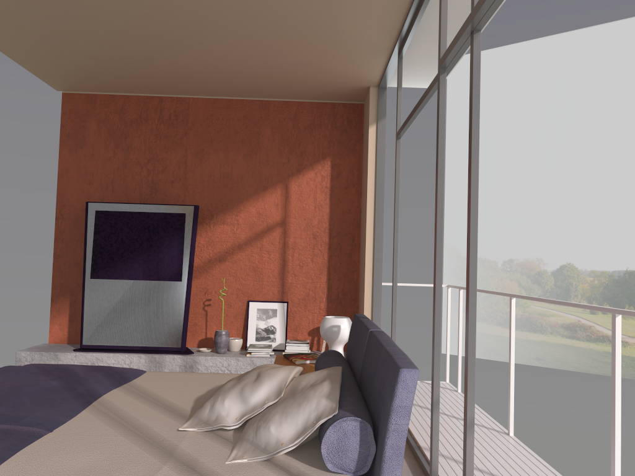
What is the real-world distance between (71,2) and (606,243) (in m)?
19.8

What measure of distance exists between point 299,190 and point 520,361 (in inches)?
699

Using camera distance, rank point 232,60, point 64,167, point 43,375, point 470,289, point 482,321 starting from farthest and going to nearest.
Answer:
point 482,321 > point 64,167 > point 232,60 > point 43,375 > point 470,289

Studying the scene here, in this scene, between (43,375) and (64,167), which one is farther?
(64,167)

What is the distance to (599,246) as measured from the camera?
64.8 ft

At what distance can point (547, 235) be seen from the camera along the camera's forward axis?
68.5 feet

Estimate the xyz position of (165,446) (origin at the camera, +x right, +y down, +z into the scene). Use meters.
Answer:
(-0.56, 0.76, 2.01)

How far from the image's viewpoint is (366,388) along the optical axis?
224 centimetres

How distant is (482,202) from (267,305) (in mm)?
18022

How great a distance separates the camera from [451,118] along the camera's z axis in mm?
23611

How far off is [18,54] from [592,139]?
19.8 meters

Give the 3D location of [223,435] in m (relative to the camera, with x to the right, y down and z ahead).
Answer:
(-0.37, 0.78, 2.16)

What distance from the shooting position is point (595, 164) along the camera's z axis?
65.6 feet

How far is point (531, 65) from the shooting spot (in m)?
21.6

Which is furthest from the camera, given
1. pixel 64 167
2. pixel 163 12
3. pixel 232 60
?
pixel 64 167

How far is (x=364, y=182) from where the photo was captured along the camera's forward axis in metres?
6.11

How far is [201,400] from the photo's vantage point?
8.87 feet

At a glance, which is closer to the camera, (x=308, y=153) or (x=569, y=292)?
(x=308, y=153)

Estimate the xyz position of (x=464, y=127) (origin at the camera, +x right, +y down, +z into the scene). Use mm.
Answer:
(6218, -4673, 23216)

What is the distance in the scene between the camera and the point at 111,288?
19.0 feet

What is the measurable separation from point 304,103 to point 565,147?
17233 mm

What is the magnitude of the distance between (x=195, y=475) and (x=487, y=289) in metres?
21.8
